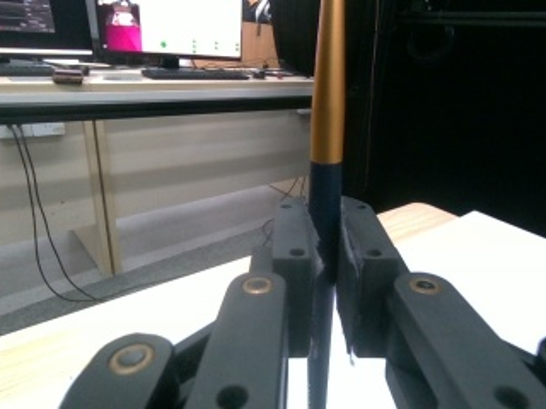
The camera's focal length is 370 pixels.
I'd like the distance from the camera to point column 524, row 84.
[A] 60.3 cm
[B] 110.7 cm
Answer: B
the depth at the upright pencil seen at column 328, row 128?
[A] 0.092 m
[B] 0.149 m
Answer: A
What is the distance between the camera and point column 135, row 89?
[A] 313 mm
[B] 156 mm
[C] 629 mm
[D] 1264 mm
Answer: D
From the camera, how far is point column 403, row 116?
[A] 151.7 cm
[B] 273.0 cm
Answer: A
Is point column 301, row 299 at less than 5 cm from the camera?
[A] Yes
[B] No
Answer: B
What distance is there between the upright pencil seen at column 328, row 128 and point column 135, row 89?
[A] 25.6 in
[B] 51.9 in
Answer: B
